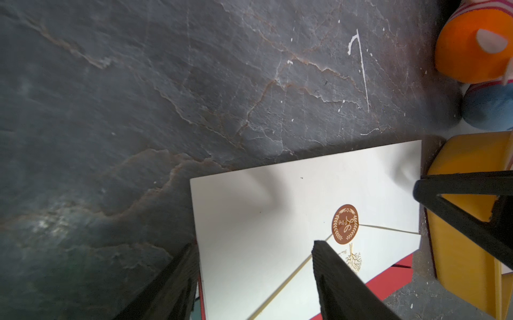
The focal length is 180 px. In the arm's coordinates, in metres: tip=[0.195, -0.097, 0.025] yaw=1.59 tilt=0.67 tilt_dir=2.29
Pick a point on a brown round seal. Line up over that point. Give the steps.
Brown round seal: at (344, 226)
Spot straight below the gripper: (241, 239)
Gap right in the image ≈ 0.098 m
Gap up in the image ≈ -0.012 m, ignoring height (the point only appears above the landing spot because of the viewpoint)
Image right, in the arm's axes = (cos(yaw), sin(yaw)) = (cos(1.59), sin(1.59)) = (-0.019, 1.000)
Image up, in the arm's axes = (-sin(yaw), cos(yaw)) = (-1.000, -0.019)
Move = gap right · image right + gap up · image up = 0.098 · (-0.019, 1.000) + (-0.012) · (-1.000, -0.019) = (0.010, 0.098) m
New position = tip + move = (0.195, -0.097) + (0.010, 0.098) = (0.205, 0.001) m
Distance to move = √(0.010² + 0.098²) = 0.099 m
Lined up already (within 0.02 m)? 0.099 ≥ 0.02, so no
